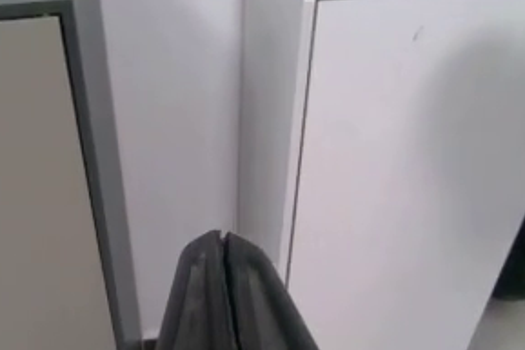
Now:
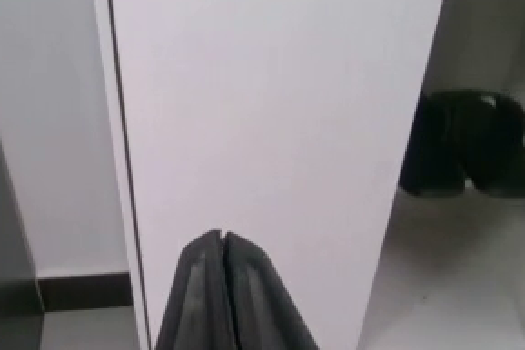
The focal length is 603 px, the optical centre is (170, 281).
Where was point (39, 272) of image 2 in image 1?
[144, 334]
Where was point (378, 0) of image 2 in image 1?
[499, 186]
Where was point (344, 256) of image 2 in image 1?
[442, 349]
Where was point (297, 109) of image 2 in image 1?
[425, 254]
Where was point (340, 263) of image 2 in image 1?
out of view
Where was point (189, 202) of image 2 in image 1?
[331, 316]
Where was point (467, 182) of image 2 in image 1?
out of view
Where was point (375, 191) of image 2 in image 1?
[474, 305]
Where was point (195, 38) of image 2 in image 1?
[360, 213]
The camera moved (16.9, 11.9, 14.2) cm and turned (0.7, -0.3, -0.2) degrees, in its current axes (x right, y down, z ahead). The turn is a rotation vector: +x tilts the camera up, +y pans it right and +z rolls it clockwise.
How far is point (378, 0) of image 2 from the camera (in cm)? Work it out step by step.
Same point in image 1: (499, 186)
Lens distortion: small
Corrected for the turn = (499, 186) rotated by (-0.7, 0.3, 0.2) degrees = (503, 194)
Shift in y = 194 - 0 = 194 px
Pixels from centre = 194 - 281 = -87 px
Depth = (focal length · move down - pixels from centre · move ahead) / shift = (603 · 11.9 - (-87) · 14.2) / 194 = (7175.7 - (-1235.4)) / 194 = 8411.1 / 194 = 43.4 cm
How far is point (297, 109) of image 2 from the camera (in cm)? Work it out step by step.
Same point in image 1: (425, 254)
Lens distortion: small
Corrected for the turn = (425, 254) rotated by (-0.7, 0.3, 0.2) degrees = (429, 262)
Shift in y = 262 - 109 = 153 px
Pixels from centre = 262 - 281 = -19 px
Depth = (focal length · move down - pixels from centre · move ahead) / shift = (603 · 11.9 - (-19) · 14.2) / 153 = (7175.7 - (-269.8)) / 153 = 7445.5 / 153 = 48.7 cm
